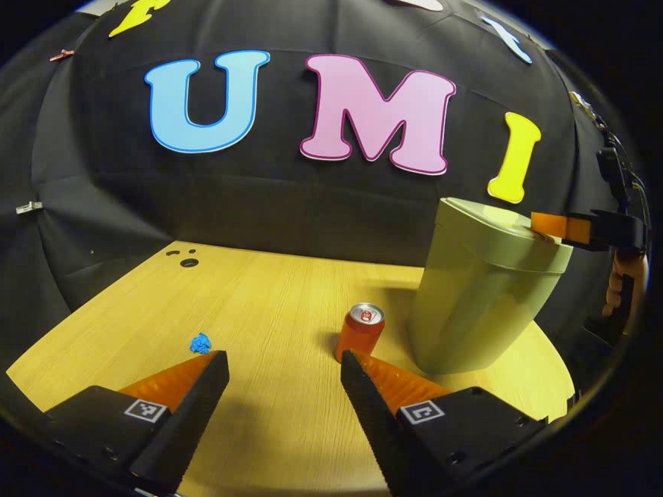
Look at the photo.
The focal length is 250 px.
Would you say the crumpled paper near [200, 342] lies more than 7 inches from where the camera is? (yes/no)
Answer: yes
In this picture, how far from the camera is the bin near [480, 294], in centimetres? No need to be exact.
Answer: 24 centimetres
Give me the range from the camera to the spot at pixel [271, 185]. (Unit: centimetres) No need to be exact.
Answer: 57 centimetres
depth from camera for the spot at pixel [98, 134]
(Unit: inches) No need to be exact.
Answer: 16 inches
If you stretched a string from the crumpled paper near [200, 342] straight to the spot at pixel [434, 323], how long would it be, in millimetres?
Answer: 383 millimetres
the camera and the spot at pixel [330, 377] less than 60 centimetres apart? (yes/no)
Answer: yes
